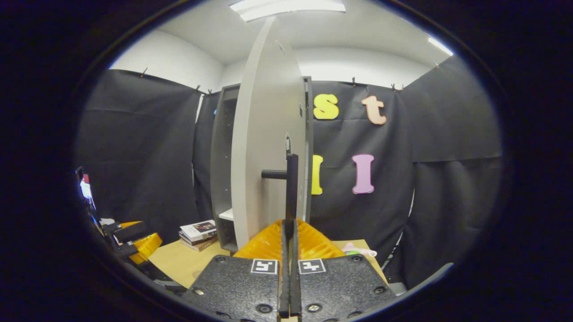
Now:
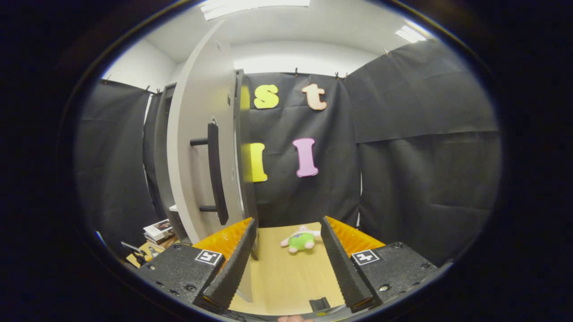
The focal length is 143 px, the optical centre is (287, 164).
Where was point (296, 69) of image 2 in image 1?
[353, 79]
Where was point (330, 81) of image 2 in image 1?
[388, 93]
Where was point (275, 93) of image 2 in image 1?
[335, 103]
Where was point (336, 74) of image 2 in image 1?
[393, 86]
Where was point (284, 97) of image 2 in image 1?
[344, 109]
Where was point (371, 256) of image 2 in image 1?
on the gripper
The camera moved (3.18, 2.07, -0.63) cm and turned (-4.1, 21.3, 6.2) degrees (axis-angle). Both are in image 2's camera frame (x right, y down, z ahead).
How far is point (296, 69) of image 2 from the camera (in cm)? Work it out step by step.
In image 1: (353, 79)
Lens distortion: too large to triangulate
Depth ≈ 94.7 cm
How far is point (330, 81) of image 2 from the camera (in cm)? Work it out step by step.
In image 1: (388, 93)
Lens distortion: too large to triangulate
Depth ≈ 96.8 cm
